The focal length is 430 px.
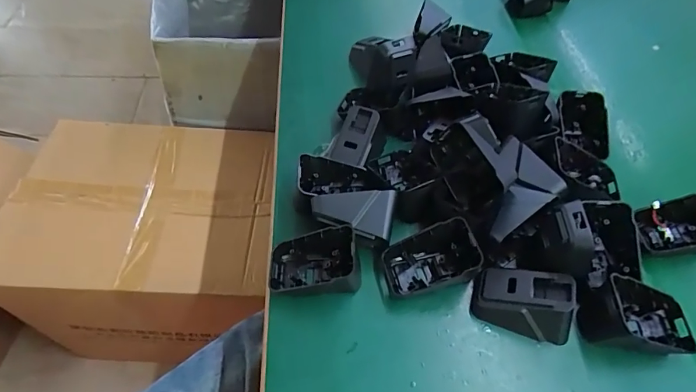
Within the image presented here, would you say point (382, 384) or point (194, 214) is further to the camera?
point (194, 214)

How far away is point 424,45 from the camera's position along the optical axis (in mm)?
455

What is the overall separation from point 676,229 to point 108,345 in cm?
96.6

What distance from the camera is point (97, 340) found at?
85.4 centimetres

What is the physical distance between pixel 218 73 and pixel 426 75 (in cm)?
47.1

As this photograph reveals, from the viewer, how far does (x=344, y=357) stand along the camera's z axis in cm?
29.6

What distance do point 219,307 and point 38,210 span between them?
0.373 m

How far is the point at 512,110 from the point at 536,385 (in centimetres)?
21.6

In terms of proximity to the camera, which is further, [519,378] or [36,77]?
[36,77]

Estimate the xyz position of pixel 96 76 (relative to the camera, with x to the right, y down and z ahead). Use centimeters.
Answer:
(-94.0, -44.5, 160.1)

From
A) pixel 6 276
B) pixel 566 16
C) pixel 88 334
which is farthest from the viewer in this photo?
pixel 566 16

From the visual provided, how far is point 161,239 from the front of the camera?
72.1 centimetres

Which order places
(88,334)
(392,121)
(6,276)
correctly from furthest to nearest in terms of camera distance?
(88,334)
(6,276)
(392,121)

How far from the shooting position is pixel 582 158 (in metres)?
0.379

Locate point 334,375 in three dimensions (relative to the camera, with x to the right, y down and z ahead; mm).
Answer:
(-9, 122, 291)

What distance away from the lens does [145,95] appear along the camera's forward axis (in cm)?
151.3

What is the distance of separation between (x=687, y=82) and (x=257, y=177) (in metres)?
1.126

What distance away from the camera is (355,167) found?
1.231 feet

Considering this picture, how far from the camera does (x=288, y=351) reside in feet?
0.980

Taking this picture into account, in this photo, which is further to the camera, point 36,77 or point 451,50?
point 36,77

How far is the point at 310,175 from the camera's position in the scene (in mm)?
355

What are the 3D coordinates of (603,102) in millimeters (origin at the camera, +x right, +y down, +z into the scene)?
(239, -87, 401)

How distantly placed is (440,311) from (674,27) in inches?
47.04
